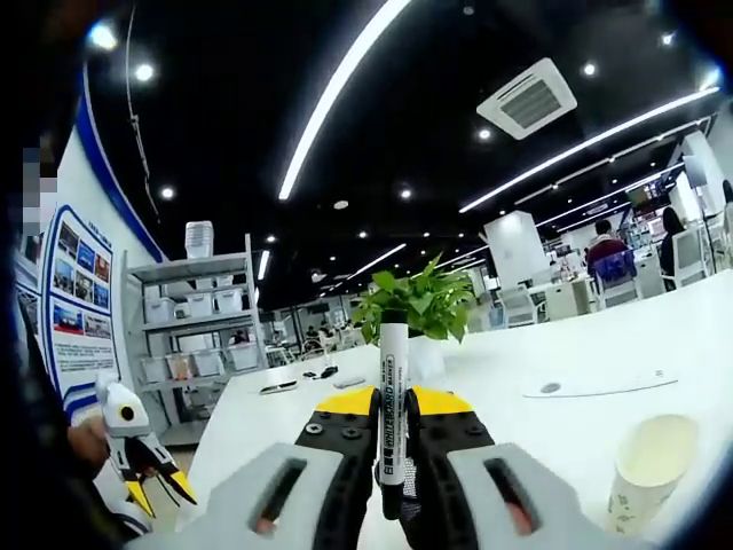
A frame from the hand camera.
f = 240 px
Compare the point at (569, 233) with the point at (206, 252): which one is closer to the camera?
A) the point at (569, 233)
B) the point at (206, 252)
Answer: B
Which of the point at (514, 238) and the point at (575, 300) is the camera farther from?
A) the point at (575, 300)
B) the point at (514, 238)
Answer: B
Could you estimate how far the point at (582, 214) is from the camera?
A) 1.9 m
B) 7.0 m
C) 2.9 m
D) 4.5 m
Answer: D
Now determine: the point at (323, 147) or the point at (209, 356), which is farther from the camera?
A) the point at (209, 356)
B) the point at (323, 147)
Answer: B
